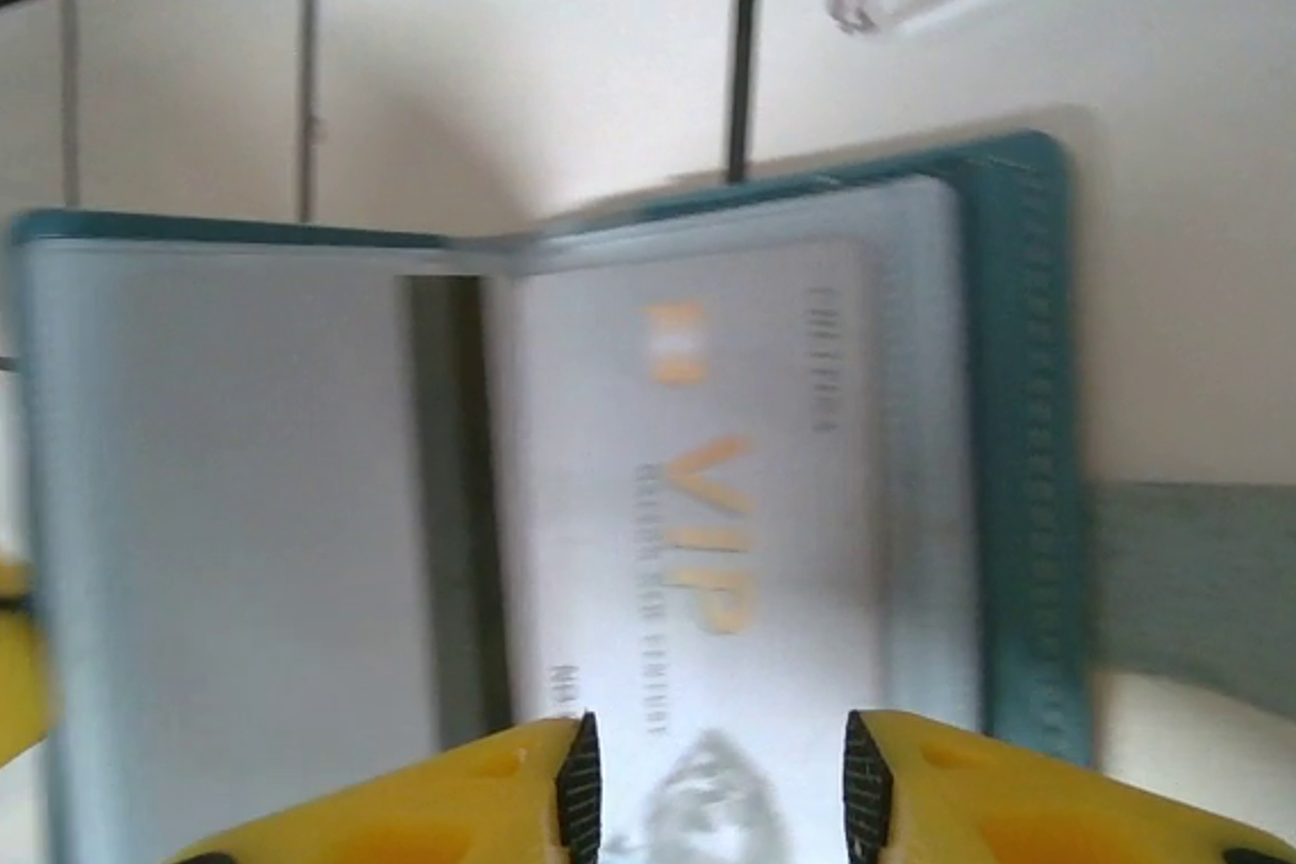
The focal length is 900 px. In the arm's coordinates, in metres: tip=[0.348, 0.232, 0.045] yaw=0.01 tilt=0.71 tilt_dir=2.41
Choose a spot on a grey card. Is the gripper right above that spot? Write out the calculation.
Grey card: pixel (726, 535)
Going straight down, the gripper lands at: (843, 687)
Error right in the image: about -0.017 m
Error up in the image: about 0.020 m
Image right, in the arm's axes = (cos(yaw), sin(yaw)) = (cos(0.01), sin(0.01)) = (1.000, 0.010)
Image up, in the arm's axes = (-sin(yaw), cos(yaw)) = (-0.010, 1.000)
Move = error right * image right + error up * image up = -0.017 * (1.000, 0.010) + 0.020 * (-0.010, 1.000) = (-0.017, 0.020) m
New position = tip + move = (0.348, 0.232) + (-0.017, 0.020) = (0.331, 0.252) m
Length of the move = sqrt((-0.017)^2 + 0.020^2) = 0.026 m
Lined up (within 0.02 m)? 0.026 >= 0.02, so no
